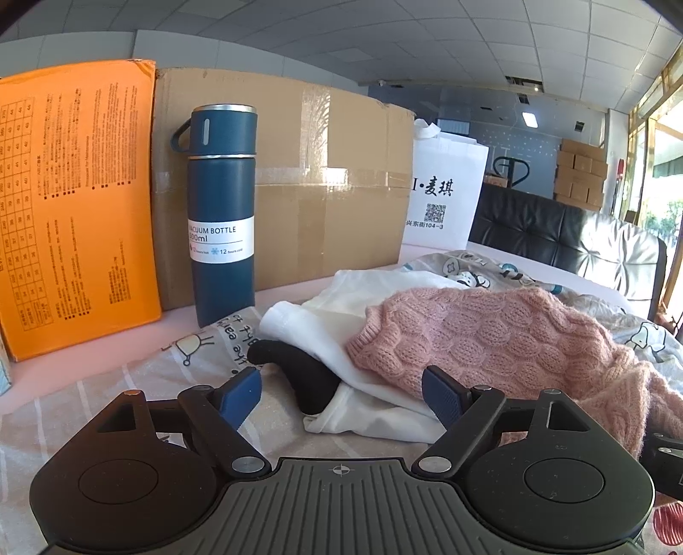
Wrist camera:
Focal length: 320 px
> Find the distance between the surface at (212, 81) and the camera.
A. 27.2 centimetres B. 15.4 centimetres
A
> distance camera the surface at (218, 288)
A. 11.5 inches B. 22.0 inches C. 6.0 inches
A
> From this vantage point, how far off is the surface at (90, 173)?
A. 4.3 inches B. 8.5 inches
B
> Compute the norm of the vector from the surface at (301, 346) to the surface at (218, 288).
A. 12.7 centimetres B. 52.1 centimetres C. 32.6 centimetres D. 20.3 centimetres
A
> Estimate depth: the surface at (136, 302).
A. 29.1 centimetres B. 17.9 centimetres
A
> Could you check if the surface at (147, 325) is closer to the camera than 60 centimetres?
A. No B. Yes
B
